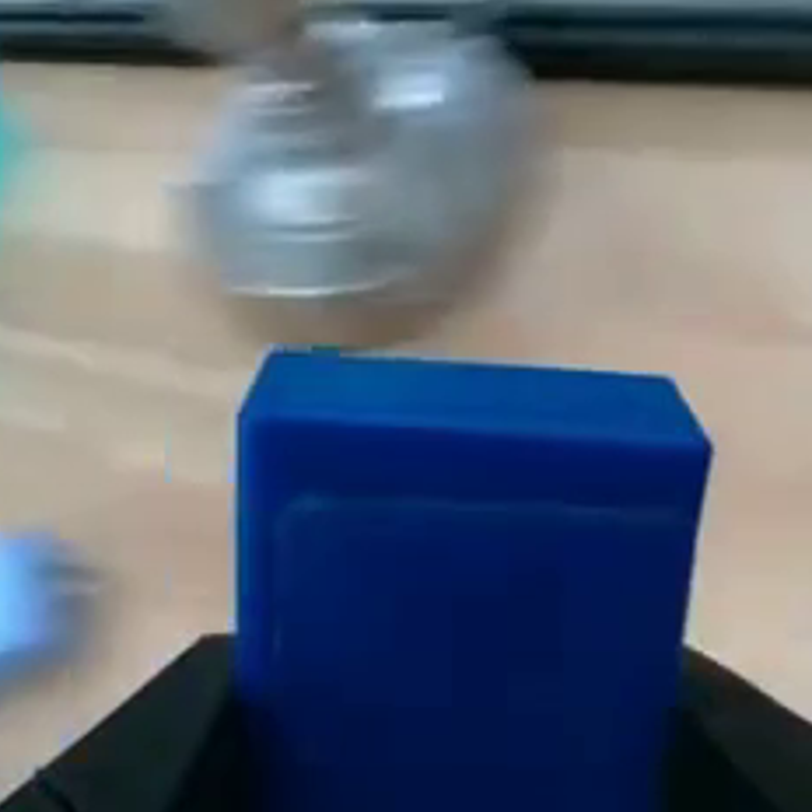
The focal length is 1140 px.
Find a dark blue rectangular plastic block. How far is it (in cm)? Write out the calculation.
Pixel: (470, 691)
Opposite edges: (237, 681), (666, 718)
Size in pixels = sqrt((666 - 237)^2 + (718 - 681)^2) = 431 px
True size: about 3.3 cm
Depth = focal length * true size / size in pixels = 1140 * 3.3 / 431 = 8.7 cm
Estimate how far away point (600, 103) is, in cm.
42.4
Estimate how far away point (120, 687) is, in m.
0.389
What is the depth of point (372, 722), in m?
0.088
